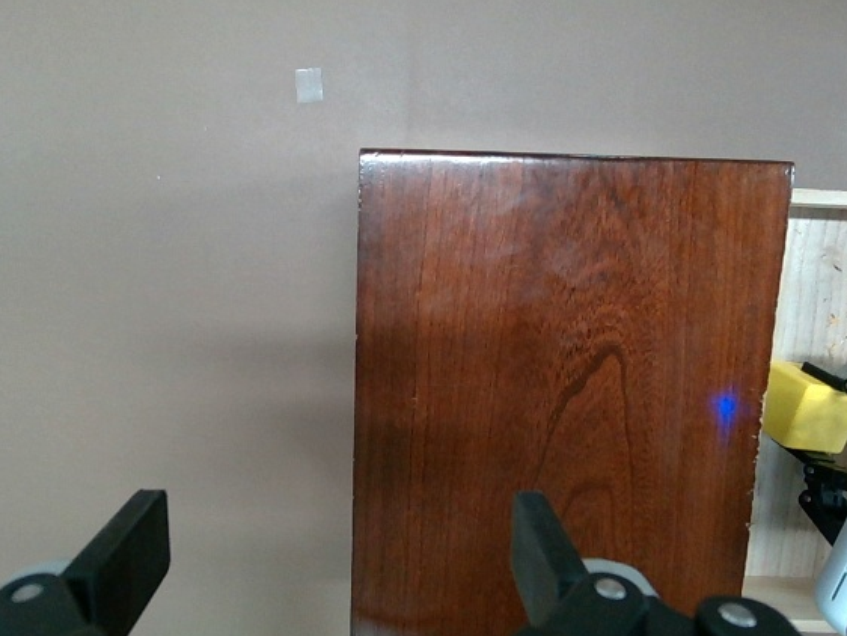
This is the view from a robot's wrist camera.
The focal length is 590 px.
The lateral correction needed for the yellow block is to the right.
Measured along the approach axis, the fingertips are short of the yellow block by 23.7 cm.
